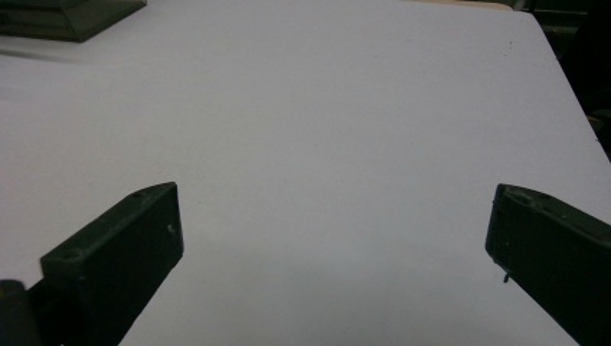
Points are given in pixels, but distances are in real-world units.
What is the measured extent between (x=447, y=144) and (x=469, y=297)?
0.108 meters

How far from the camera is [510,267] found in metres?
0.085

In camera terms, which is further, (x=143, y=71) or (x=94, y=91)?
(x=143, y=71)

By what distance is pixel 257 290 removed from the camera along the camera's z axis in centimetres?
14.9

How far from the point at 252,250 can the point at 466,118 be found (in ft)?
0.605

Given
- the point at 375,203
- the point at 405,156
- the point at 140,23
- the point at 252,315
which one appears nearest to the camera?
the point at 252,315

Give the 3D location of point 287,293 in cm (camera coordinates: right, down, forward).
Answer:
(-0.8, 5.7, 14.7)

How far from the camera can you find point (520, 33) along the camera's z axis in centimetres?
33.5

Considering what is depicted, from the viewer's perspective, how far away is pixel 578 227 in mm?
67

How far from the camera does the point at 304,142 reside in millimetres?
222

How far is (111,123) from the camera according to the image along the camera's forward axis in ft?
0.807

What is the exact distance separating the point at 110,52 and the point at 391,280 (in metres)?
0.363

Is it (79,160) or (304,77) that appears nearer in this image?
(79,160)

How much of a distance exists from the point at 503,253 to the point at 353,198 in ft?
0.337

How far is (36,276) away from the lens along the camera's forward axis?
0.156m

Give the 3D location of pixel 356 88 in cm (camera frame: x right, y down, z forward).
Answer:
(4.4, -7.2, 26.9)

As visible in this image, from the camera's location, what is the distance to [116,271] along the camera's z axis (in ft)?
0.213
